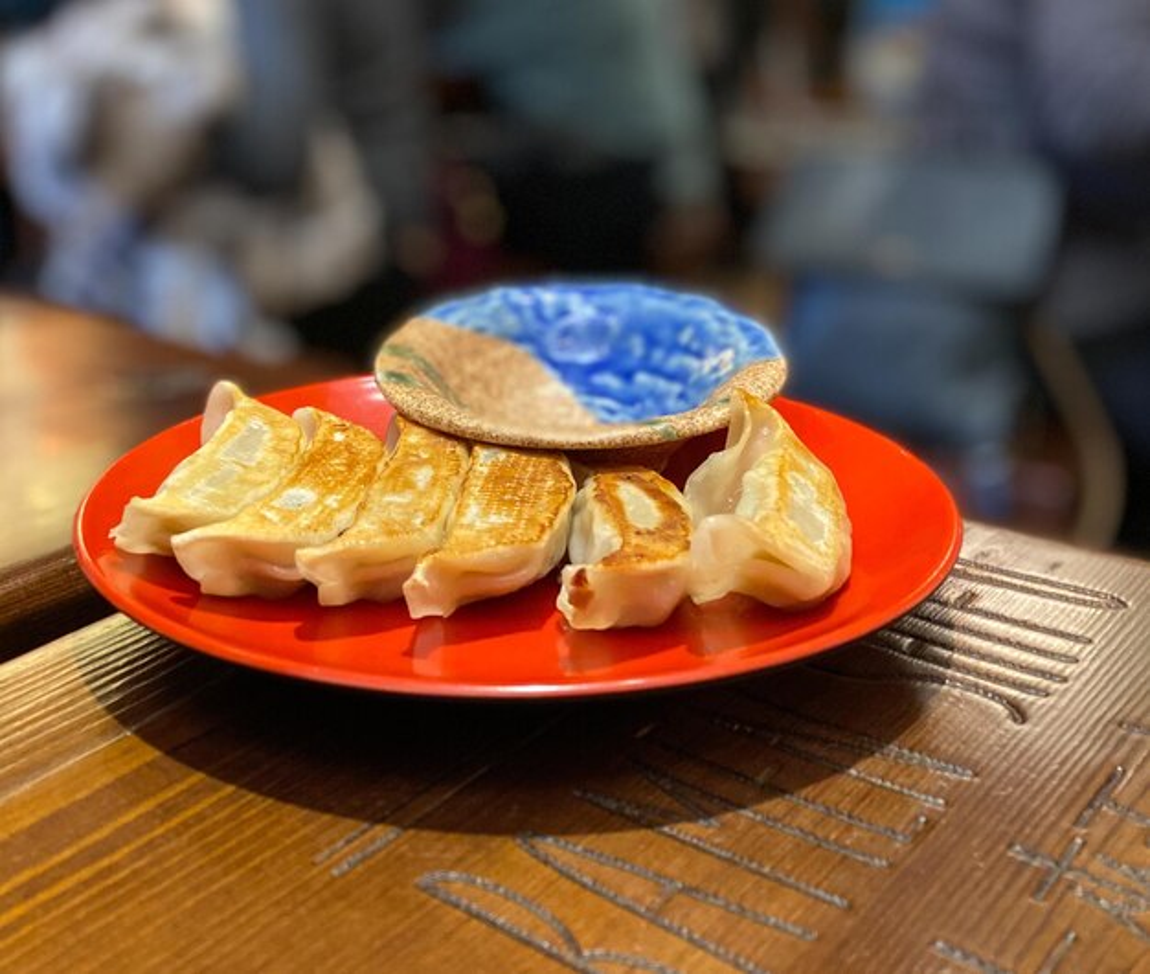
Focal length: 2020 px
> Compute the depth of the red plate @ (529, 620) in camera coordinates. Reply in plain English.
In this image, the depth of the red plate @ (529, 620) is roughly 461 millimeters.
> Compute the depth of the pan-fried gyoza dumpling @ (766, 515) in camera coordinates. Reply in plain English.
In this image, the depth of the pan-fried gyoza dumpling @ (766, 515) is roughly 450 millimeters.
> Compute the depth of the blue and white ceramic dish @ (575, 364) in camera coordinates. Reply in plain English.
In this image, the depth of the blue and white ceramic dish @ (575, 364) is roughly 586 millimeters.
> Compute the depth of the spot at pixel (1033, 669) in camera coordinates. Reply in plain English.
In this image, the depth of the spot at pixel (1033, 669) is roughly 475 millimeters.
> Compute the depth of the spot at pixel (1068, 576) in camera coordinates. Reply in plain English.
In this image, the depth of the spot at pixel (1068, 576) is roughly 516 millimeters.
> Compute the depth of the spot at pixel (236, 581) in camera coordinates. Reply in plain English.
In this image, the depth of the spot at pixel (236, 581) is roughly 460 millimeters.
